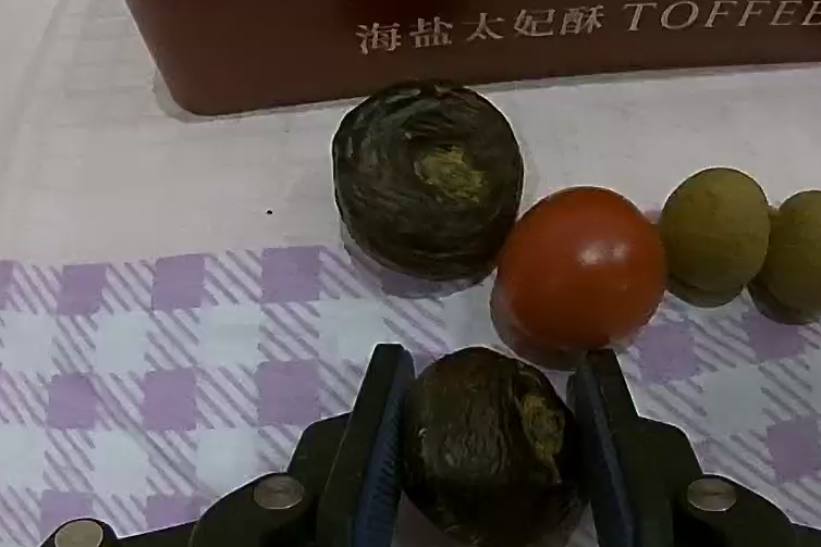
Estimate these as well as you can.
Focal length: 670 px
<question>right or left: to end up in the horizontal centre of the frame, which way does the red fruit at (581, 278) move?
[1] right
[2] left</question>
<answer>[2] left</answer>
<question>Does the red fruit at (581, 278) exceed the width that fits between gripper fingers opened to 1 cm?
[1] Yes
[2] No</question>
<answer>[1] Yes</answer>
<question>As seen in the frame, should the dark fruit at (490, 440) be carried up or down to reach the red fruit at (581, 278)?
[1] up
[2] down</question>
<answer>[1] up</answer>
